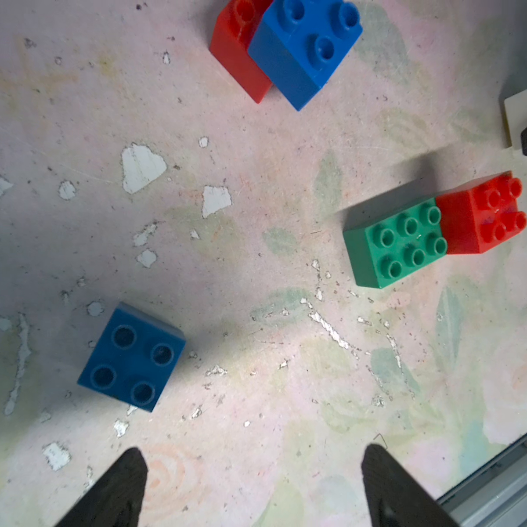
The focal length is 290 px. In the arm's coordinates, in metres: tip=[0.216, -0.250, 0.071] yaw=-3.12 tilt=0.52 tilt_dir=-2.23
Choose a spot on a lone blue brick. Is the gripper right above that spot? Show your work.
Lone blue brick: at (131, 359)
Spot straight below the gripper: (215, 380)
Offset right in the picture ~ -0.038 m
Offset up in the picture ~ 0.020 m
Picture right, in the arm's axes = (cos(yaw), sin(yaw)) = (cos(-3.12), sin(-3.12)) = (-1.000, -0.022)
Picture up, in the arm's axes = (-sin(yaw), cos(yaw)) = (0.022, -1.000)
Move = offset right * picture right + offset up * picture up = -0.038 * (-1.000, -0.022) + 0.020 * (0.022, -1.000) = (0.038, -0.019) m
Goal = tip + move = (0.216, -0.250) + (0.038, -0.019) = (0.254, -0.269) m
Length of the move = sqrt(0.038**2 + (-0.019)**2) = 0.042 m
Lined up (within 0.02 m)? 0.042 >= 0.02, so no
